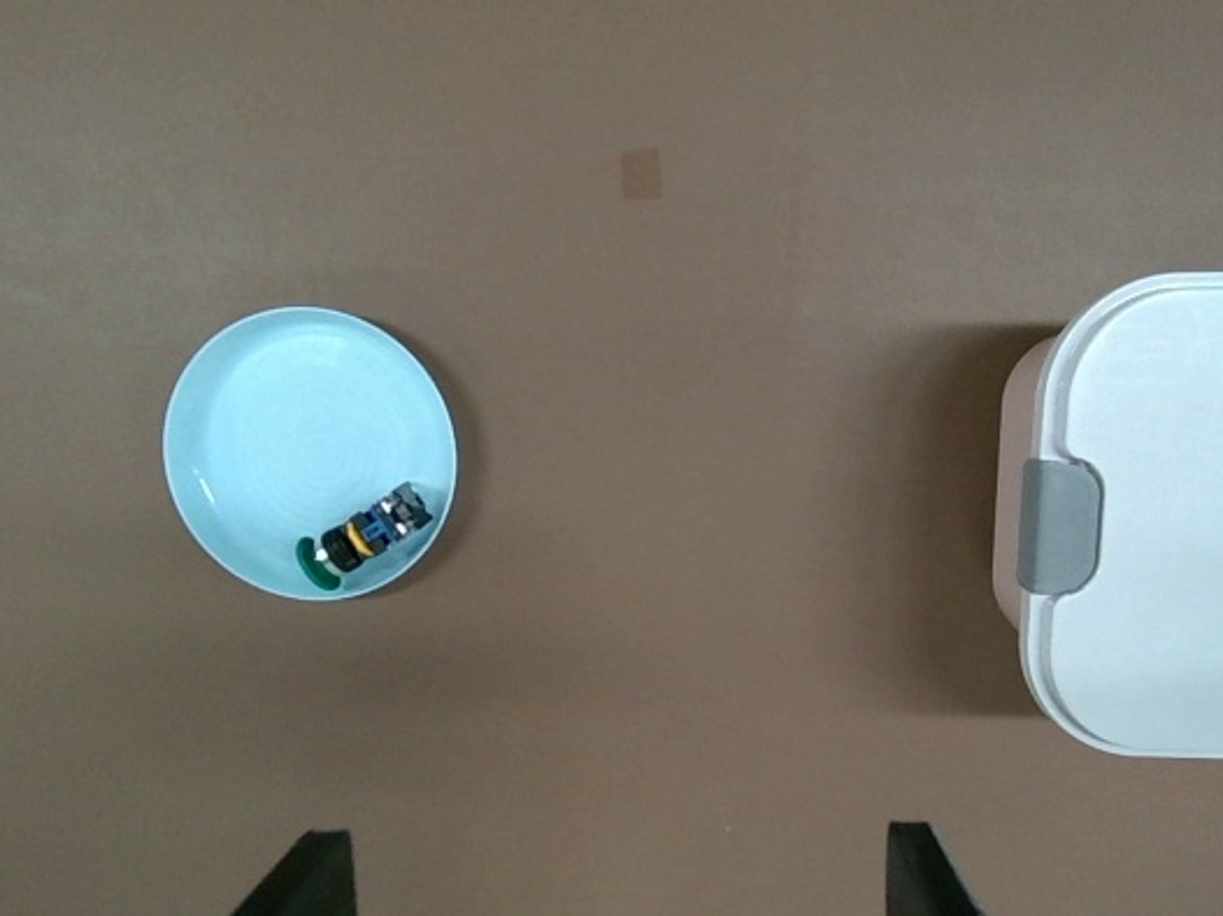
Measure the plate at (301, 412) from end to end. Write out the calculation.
Actual span ≈ 18.6 cm
Opposite edges: (203, 347), (415, 559)
Span in the image = √((415 − 203)² + (559 − 347)²) = 300 px
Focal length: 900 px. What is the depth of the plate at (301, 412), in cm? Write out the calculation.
Distance from the camera = focal length × actual span / span in the image = 900 × 18.6 / 300 = 55.8 cm
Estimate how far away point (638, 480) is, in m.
0.58
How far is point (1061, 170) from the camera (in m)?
0.55
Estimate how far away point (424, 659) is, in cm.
60.4
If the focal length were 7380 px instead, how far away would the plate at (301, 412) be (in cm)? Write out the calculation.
Distance from the camera = focal length × actual span / span in the image = 7380 × 18.6 / 300 = 457.6 cm
